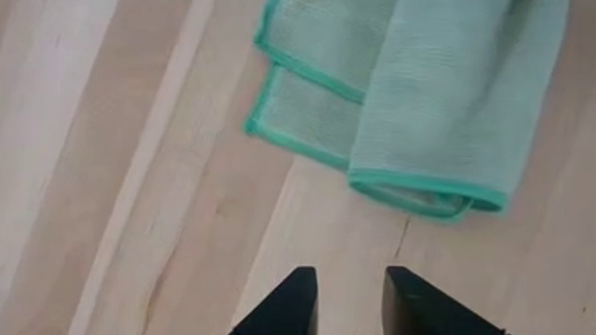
The distance between the lens and the surface at x=205, y=151 is 31.4 cm.
The camera sees the surface at x=52, y=286 at a depth of 31.9 cm.
The z-distance from the camera to the surface at x=263, y=225 is 30.3 cm.
The surface at x=255, y=129 lies at roughly 31.0 cm from the camera.
Relative to the camera, the surface at x=175, y=308 sits at a depth of 30.5 cm.
